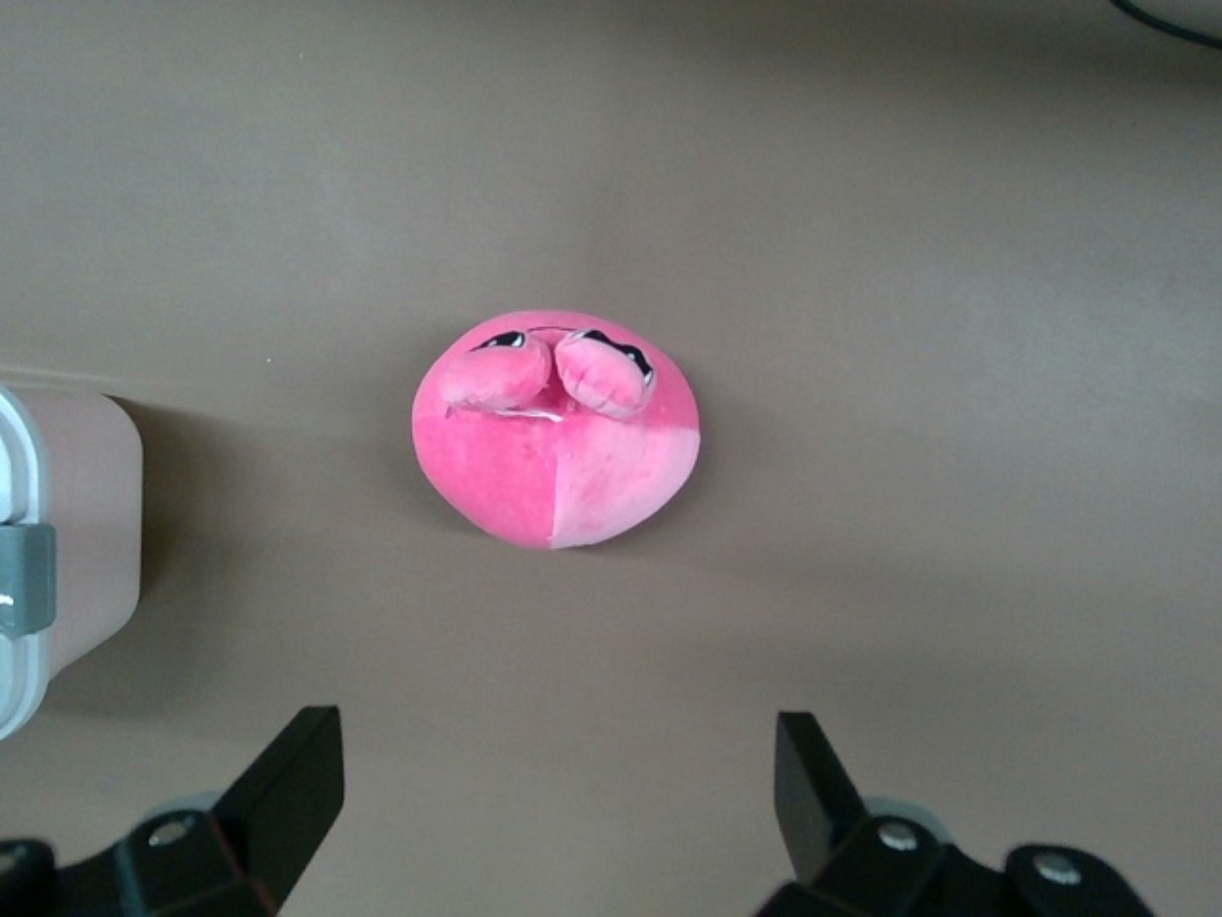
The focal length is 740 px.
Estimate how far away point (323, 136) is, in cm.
53.2
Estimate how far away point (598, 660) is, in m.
0.583
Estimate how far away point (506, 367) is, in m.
0.372
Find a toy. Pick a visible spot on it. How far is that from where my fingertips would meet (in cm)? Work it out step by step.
Where the fingertips would meet: at (567, 730), depth ≈ 16.4 cm
Toy: at (556, 430), depth ≈ 42.1 cm
Forward = object depth - fingertip depth = 42.1 - 16.4 = 25.7 cm
Right of the fingertips ≈ -2.3 cm
Down from the fingertips ≈ -7.7 cm
Total distance = sqrt(forward^2 + right^2 + down^2) = sqrt(25.7^2 + (-2.3)^2 + (-7.7)^2) = 26.9 cm
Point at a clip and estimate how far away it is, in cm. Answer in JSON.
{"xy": [21, 579], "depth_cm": 40.1}
